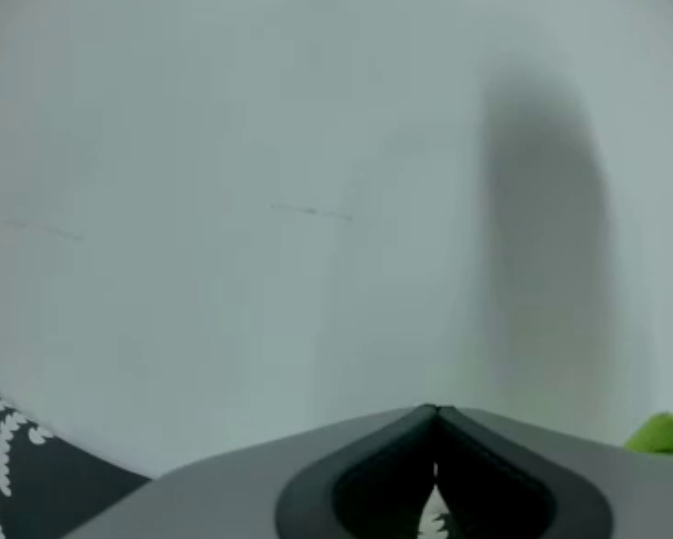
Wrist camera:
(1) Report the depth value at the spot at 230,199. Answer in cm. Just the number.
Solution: 33.7
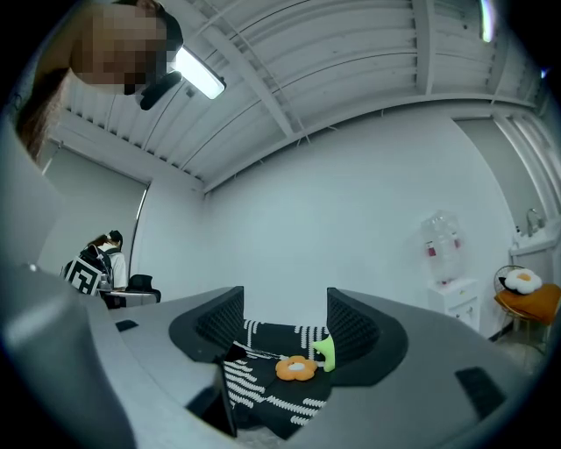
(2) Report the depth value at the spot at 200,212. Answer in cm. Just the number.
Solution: 211.5
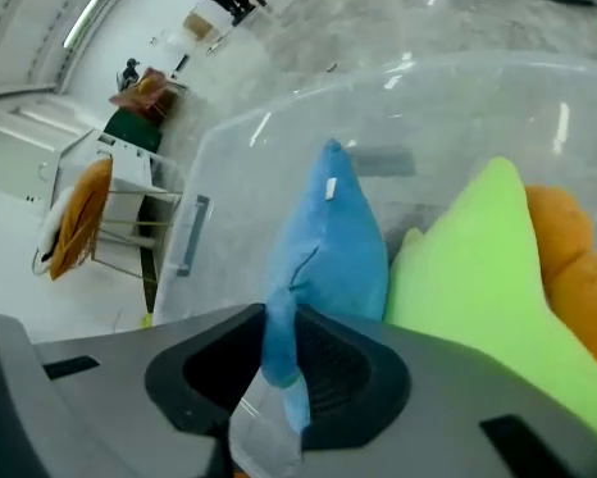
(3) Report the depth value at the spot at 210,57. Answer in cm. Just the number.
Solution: 161.0
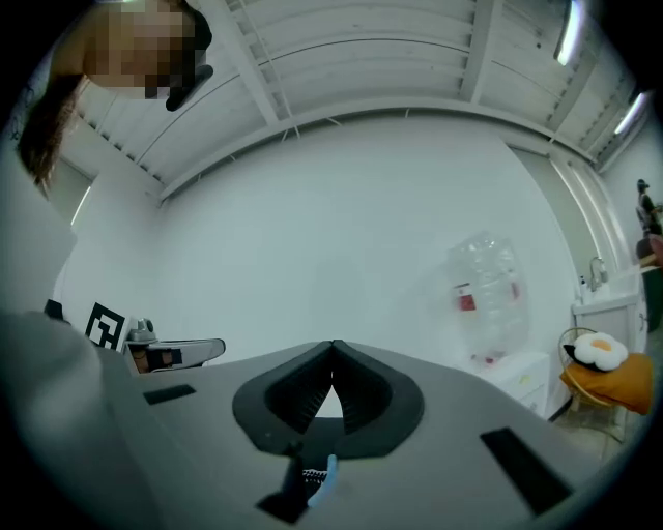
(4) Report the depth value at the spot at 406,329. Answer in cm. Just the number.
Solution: 61.9
